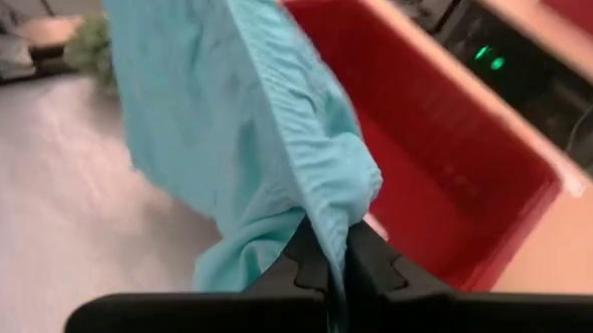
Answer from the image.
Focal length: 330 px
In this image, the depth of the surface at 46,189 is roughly 509 mm.
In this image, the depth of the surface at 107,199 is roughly 530 mm.
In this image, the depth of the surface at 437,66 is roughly 619 mm.
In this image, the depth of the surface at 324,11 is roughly 681 mm.
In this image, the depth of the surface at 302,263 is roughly 69 mm.
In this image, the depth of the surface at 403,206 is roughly 641 mm.
